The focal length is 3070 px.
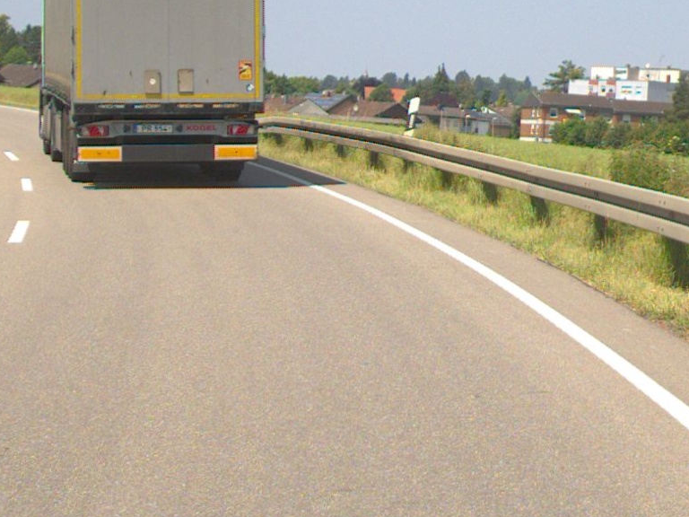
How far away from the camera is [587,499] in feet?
37.0

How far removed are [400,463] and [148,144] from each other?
27722 millimetres

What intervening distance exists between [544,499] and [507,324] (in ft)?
26.0

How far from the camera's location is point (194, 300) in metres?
21.3

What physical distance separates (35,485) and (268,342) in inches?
250

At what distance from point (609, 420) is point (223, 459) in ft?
7.16

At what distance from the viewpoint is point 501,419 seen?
13.9 meters

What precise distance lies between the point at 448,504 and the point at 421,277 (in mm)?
12216

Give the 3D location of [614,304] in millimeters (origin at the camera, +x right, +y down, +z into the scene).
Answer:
(1828, 311, 20777)

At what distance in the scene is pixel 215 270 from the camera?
79.9ft

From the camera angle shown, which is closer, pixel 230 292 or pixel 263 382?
pixel 263 382

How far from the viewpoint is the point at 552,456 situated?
41.2 ft

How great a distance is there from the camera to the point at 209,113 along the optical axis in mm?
43340

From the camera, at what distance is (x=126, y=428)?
1374 centimetres

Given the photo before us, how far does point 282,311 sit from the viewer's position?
20261 mm

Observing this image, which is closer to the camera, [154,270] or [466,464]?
[466,464]

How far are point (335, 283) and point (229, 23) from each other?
1702 cm

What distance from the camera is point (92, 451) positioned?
42.0 ft

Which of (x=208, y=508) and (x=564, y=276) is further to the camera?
(x=564, y=276)

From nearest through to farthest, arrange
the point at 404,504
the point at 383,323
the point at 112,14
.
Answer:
the point at 404,504
the point at 383,323
the point at 112,14

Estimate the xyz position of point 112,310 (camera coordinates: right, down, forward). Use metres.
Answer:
(-1.53, 0.34, 20.37)

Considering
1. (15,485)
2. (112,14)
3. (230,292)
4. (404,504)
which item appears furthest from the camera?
(112,14)

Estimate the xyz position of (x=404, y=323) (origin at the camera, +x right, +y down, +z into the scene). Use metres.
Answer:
(0.37, 0.40, 19.37)
